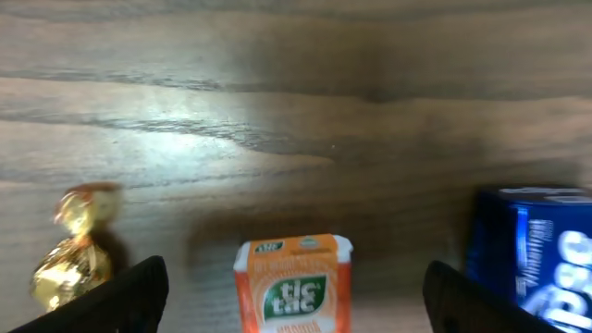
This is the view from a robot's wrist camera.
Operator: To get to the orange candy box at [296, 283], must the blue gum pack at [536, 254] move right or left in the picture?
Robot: left
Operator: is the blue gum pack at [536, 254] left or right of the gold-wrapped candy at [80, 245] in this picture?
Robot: right
